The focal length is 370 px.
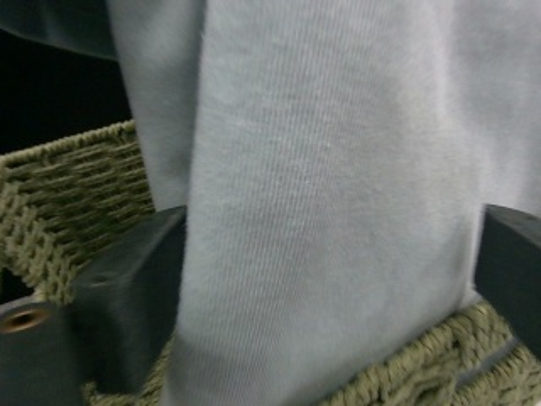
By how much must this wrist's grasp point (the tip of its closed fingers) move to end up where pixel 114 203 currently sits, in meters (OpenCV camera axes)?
(-0.143, -0.006, 0.194)

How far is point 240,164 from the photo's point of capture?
0.079 metres

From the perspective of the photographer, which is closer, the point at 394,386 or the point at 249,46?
the point at 249,46

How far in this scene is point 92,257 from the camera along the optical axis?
0.318 m

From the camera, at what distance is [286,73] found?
0.243ft

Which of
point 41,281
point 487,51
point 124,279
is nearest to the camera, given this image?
point 124,279

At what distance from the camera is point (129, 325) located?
65mm

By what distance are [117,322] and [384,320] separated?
0.067 meters

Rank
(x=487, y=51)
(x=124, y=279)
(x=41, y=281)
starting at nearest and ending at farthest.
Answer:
(x=124, y=279) → (x=487, y=51) → (x=41, y=281)

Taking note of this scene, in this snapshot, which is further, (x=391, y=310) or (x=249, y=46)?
(x=391, y=310)

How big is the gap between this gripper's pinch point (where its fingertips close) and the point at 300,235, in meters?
0.030

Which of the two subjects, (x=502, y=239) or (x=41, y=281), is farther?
(x=41, y=281)

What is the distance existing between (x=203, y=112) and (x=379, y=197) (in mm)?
46

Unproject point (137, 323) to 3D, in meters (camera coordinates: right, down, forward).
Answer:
(-0.023, 0.022, 0.068)

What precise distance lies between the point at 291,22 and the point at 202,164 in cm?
3.5

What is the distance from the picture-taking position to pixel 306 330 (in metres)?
0.092

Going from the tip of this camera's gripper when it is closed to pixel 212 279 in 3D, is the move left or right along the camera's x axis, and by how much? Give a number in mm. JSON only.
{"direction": "left", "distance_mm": 31}

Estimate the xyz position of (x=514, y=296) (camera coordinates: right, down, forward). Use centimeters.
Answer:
(5.1, 2.0, 7.2)

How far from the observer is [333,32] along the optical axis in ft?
0.240

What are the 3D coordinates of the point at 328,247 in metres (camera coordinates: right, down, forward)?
(0.014, 0.011, 0.088)

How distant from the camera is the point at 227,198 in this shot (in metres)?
0.081

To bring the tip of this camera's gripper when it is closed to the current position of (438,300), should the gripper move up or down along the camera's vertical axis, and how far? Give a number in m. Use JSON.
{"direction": "down", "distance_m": 0.018}

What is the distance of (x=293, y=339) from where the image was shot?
0.091 metres

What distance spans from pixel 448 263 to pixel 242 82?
6.5 cm

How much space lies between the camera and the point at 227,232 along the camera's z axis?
8.2 cm

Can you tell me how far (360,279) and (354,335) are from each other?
16 mm
